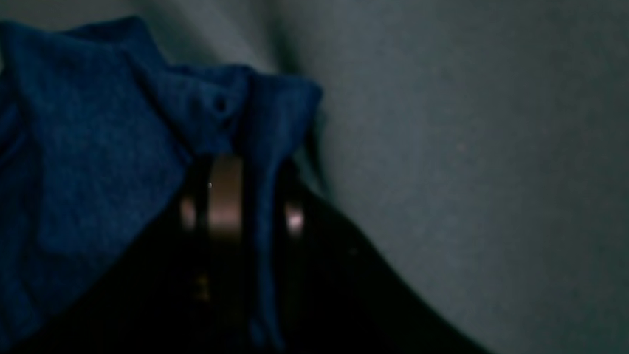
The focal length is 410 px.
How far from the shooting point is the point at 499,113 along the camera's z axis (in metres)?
0.098

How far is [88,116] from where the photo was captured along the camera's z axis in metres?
0.119

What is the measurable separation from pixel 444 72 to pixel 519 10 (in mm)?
18

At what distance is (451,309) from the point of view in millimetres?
102

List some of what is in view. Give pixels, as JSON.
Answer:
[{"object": "blue t-shirt", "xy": [75, 162]}]

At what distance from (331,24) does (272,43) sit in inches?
0.82

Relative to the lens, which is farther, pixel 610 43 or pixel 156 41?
pixel 156 41

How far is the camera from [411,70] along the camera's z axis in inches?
4.24

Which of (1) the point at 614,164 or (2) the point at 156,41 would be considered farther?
(2) the point at 156,41

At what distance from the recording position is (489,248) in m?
0.098

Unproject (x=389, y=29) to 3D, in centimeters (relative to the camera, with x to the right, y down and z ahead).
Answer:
(1.8, -3.7, 11.1)

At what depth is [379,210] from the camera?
0.367ft

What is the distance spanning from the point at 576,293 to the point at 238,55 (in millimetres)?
113

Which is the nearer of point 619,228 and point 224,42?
point 619,228

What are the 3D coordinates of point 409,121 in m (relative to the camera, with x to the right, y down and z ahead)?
(0.023, -0.014, 0.108)

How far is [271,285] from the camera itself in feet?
0.315

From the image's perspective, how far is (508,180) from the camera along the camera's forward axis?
0.097 meters
